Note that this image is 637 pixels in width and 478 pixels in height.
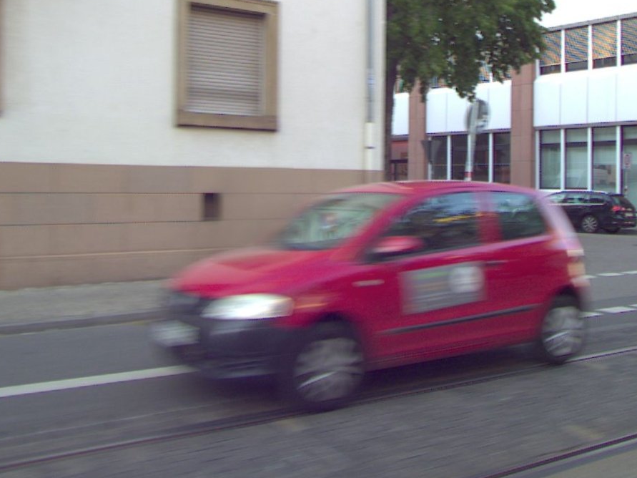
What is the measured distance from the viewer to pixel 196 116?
10.6 meters

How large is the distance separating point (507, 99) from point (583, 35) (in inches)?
164

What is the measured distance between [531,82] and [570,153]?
3.38m

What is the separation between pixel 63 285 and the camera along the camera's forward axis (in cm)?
945

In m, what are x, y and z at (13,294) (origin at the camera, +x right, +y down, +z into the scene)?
(-3.77, 0.65, 8.69)

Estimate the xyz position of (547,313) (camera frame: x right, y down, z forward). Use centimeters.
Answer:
(194, 59, 612)

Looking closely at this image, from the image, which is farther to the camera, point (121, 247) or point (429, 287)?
point (121, 247)

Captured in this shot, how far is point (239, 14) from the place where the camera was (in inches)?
439

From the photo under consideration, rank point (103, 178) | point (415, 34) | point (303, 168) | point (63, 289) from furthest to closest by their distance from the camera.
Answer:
point (415, 34) → point (303, 168) → point (103, 178) → point (63, 289)

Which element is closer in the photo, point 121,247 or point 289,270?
point 289,270

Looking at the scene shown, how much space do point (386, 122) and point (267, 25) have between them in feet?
29.9

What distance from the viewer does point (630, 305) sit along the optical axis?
8792mm

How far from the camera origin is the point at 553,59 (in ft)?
108

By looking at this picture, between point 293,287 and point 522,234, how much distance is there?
2.15m

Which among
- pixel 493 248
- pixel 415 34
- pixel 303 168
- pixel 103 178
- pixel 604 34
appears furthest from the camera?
pixel 604 34

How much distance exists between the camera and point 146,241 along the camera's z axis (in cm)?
1046

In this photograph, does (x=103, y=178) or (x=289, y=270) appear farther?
(x=103, y=178)

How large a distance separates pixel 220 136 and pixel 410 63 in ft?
26.2

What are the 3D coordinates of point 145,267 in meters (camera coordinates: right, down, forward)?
(-2.58, 0.40, 10.46)

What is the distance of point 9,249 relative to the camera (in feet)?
31.0

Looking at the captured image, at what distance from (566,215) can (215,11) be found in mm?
6889

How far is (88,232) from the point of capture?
9965mm

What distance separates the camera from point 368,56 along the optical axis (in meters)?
12.3
